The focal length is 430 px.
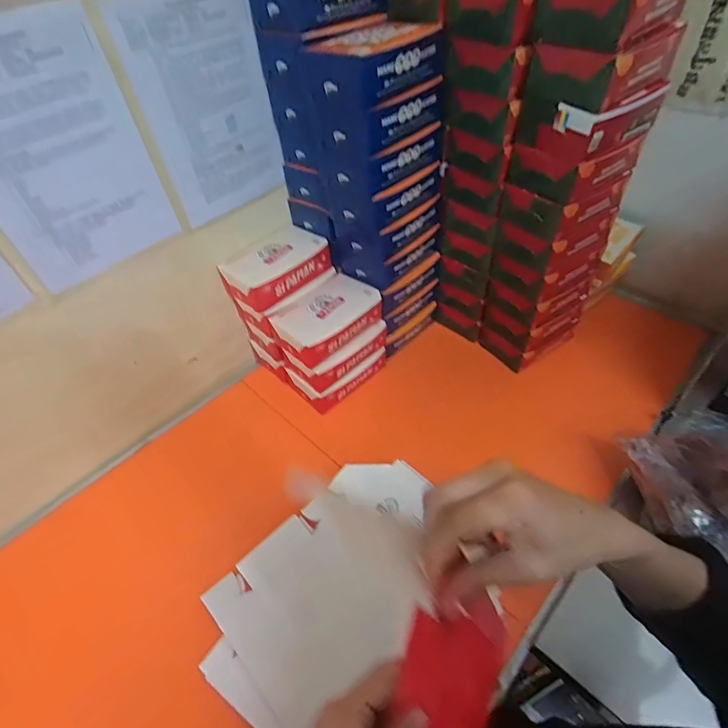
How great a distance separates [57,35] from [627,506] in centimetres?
98.8

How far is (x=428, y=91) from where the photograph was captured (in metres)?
0.62

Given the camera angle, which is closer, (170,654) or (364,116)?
(364,116)

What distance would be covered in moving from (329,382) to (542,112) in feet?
1.70

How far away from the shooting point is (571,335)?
2.913ft

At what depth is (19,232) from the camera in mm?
546

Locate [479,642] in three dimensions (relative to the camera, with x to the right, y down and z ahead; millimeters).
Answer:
(69, 166, 256)

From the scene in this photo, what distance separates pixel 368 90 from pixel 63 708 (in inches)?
41.30

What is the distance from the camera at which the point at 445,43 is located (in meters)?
0.60

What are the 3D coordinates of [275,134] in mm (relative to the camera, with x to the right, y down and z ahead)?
(-152, -392, 735)

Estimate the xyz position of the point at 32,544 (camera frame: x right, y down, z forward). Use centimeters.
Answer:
(-59.0, 32.1, 76.5)

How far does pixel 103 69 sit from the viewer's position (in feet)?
1.74

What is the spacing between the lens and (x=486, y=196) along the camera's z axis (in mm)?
716

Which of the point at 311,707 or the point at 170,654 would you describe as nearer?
the point at 311,707

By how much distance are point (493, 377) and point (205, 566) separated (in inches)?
29.55

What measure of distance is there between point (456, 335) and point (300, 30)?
62.6 cm

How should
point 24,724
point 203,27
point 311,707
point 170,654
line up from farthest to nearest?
point 170,654
point 24,724
point 203,27
point 311,707

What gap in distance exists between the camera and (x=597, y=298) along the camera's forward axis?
884mm

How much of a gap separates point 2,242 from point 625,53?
2.534ft

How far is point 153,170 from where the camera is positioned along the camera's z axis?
62.8cm

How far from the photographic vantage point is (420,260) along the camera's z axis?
0.83m

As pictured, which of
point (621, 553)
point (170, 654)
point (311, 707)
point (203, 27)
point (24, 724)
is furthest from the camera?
point (170, 654)

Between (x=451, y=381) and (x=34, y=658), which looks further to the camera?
(x=451, y=381)
